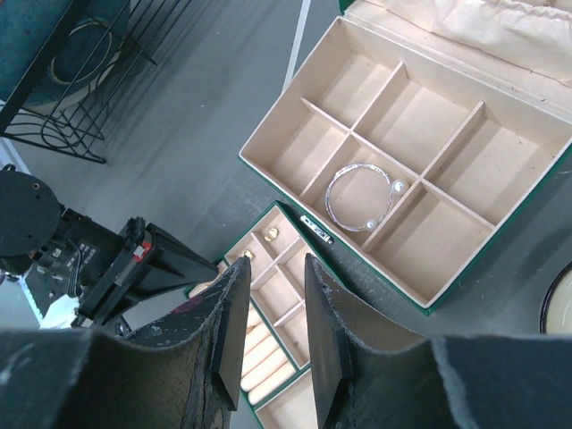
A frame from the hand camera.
- How far laterally do the gripper fingers have to travel to be aligned with the box at pixel column 378, row 98?
- 0.092 meters to the right
- Along the gripper's forward direction, how far do the fingertips have left to the box at pixel column 378, row 98?
- ~0.217 meters
